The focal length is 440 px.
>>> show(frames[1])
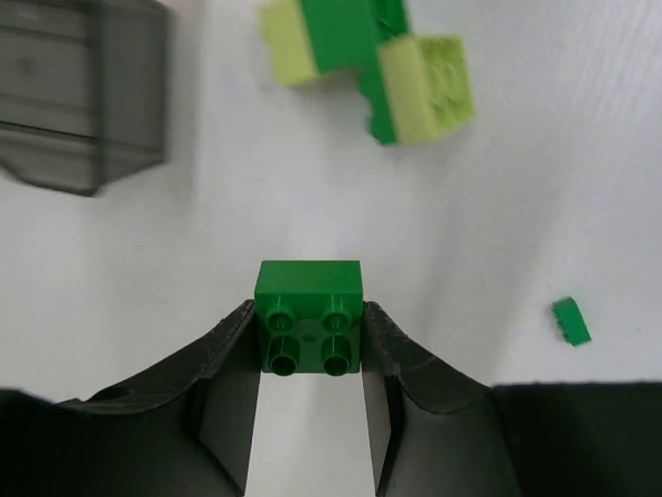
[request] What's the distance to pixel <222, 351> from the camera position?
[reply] 0.097 m
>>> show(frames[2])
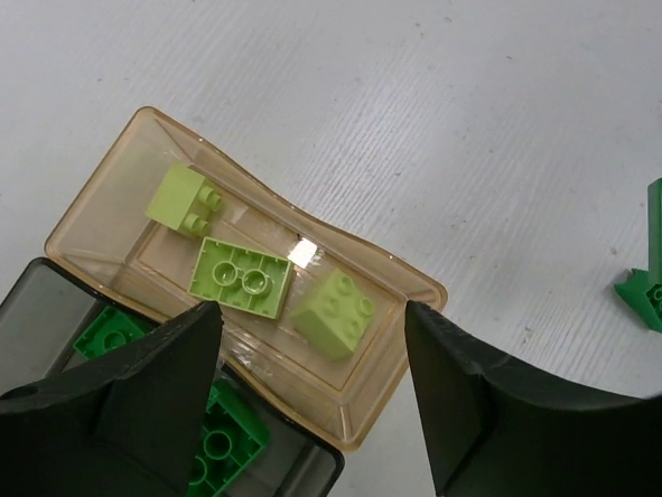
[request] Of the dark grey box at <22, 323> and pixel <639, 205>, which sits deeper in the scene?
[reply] pixel <639, 205>
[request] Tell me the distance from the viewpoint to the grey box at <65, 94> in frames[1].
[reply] 0.218 m
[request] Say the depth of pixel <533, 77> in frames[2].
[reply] 0.264 m
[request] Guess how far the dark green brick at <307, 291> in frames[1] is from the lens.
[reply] 0.123 m
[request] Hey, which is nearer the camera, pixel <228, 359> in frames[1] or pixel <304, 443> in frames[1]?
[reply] pixel <228, 359> in frames[1]
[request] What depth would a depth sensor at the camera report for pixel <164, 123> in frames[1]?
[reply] 0.214 m
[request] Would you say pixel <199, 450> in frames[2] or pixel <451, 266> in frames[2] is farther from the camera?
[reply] pixel <451, 266> in frames[2]
